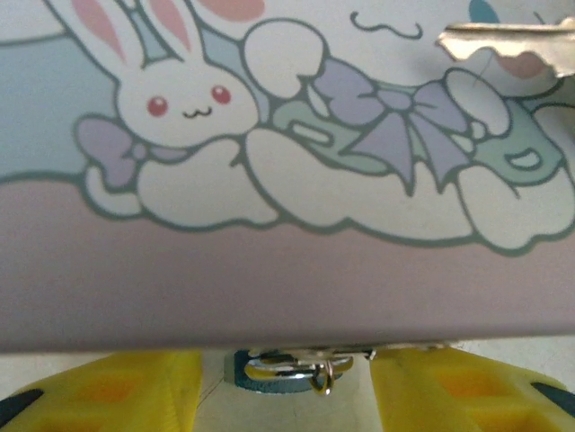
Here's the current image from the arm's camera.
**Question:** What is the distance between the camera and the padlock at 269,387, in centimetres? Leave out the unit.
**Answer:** 9.1

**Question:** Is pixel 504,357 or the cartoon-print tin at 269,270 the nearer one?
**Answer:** cartoon-print tin at 269,270

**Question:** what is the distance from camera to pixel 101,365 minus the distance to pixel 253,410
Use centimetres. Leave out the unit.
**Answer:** -2.2

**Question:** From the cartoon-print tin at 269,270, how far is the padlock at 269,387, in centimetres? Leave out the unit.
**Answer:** 5.3

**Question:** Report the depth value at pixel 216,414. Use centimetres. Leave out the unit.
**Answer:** 9.1

